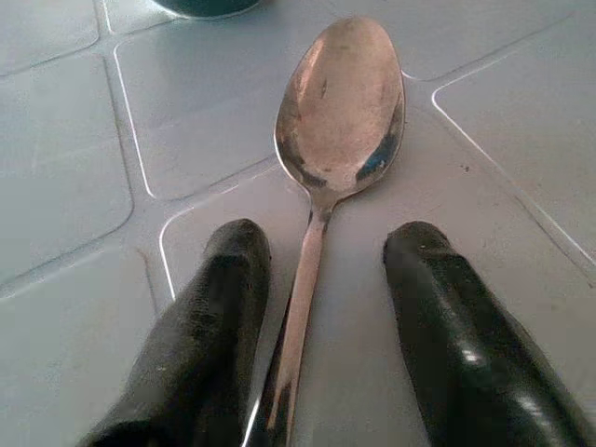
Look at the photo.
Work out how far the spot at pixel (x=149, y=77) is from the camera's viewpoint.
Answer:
~6.1 inches
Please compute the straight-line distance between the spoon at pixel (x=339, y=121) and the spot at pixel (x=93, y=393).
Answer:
~4.1 inches
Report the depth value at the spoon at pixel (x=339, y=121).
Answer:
~5.0 inches
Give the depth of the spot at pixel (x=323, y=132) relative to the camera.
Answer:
~5.0 inches
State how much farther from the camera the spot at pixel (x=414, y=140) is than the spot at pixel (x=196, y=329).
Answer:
~2.4 inches
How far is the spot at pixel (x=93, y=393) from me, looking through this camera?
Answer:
~3.4 inches
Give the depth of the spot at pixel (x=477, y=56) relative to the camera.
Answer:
~6.0 inches
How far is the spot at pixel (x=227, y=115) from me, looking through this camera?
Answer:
~5.4 inches
